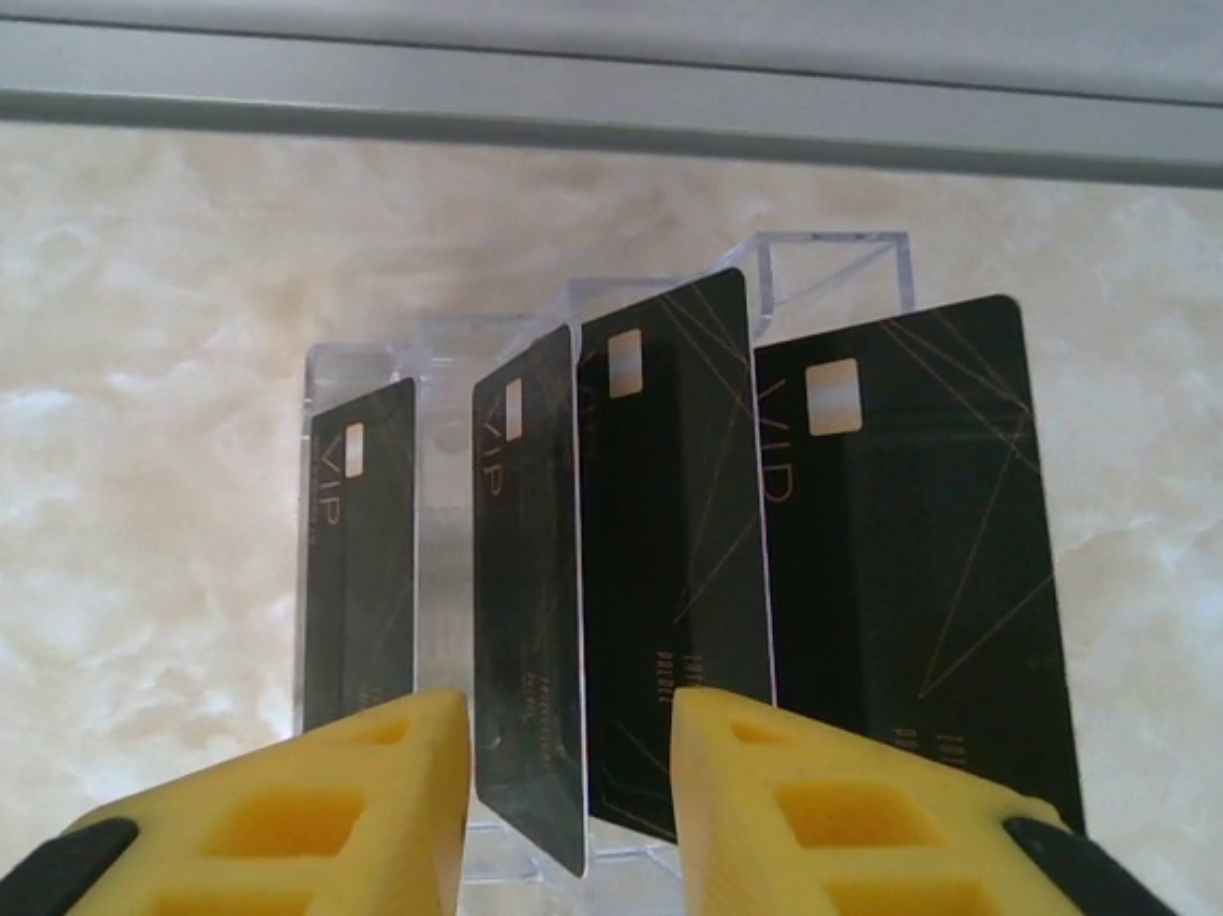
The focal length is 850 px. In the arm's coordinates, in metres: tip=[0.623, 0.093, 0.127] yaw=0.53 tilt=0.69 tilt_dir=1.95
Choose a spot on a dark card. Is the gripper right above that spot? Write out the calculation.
Dark card: pixel (906, 520)
Going straight down, the gripper lands at: (535, 690)
Gap right in the picture: about 0.048 m
Gap up in the picture: about 0.025 m
Picture right, in the arm's axes = (cos(yaw), sin(yaw)) = (cos(0.53), sin(0.53)) = (0.863, 0.506)
Picture up, in the arm's axes = (-sin(yaw), cos(yaw)) = (-0.506, 0.863)
Move = gap right * picture right + gap up * picture up = 0.048 * (0.863, 0.506) + 0.025 * (-0.506, 0.863) = (0.029, 0.046) m
New position = tip + move = (0.623, 0.093) + (0.029, 0.046) = (0.652, 0.139) m
Distance to move = sqrt(0.029^2 + 0.046^2) = 0.054 m
Lined up (within 0.02 m)? 0.054 >= 0.02, so no
